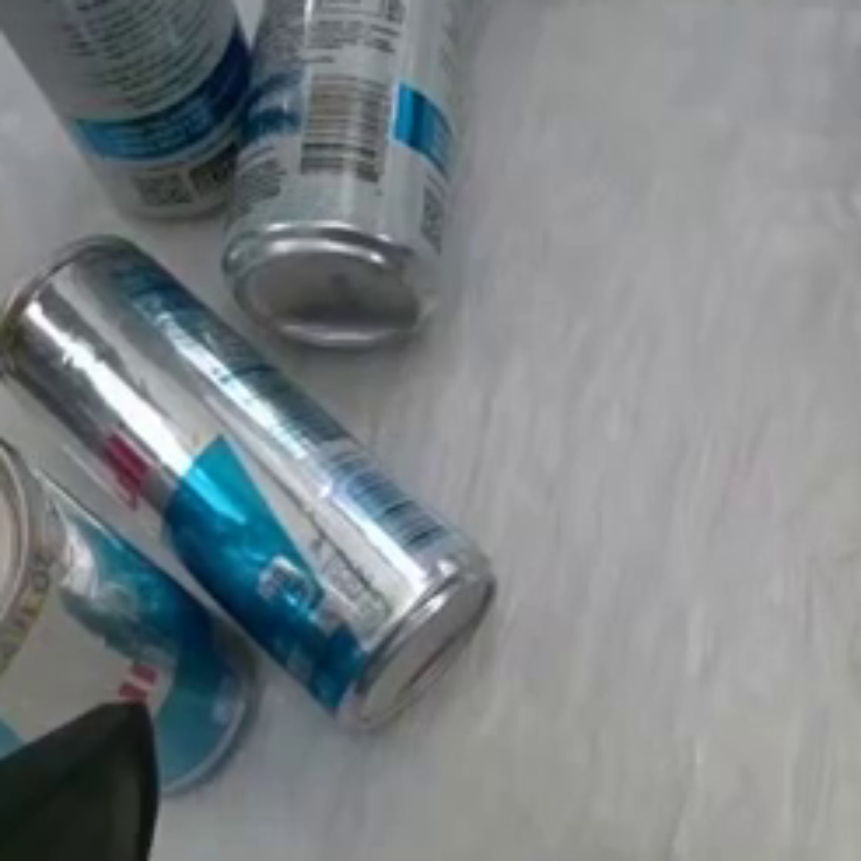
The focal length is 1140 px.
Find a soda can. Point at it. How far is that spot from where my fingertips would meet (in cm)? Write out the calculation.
Where the fingertips would meet: at (549, 770), depth: about 10.9 cm
Soda can: at (344, 575), depth: about 25.3 cm
Ahead = object depth - fingertip depth = 25.3 - 10.9 = 14.4 cm
Right of the fingertips: about -3.1 cm
Down from the fingertips: about -1.9 cm
Straight-line distance = sqrt(ahead^2 + right^2 + down^2) = sqrt(14.4^2 + (-3.1)^2 + (-1.9)^2) = 14.9 cm
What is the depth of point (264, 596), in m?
0.260
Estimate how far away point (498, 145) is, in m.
0.338
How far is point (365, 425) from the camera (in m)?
0.319
